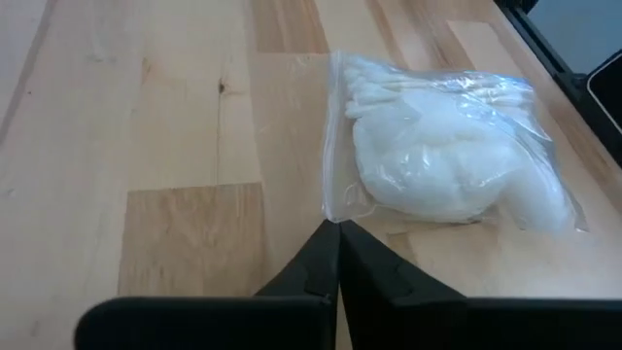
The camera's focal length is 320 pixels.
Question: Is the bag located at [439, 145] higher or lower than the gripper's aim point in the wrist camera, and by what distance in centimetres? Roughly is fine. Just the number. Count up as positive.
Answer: 3

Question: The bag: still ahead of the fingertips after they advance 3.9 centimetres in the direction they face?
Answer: no

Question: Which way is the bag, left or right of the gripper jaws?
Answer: right

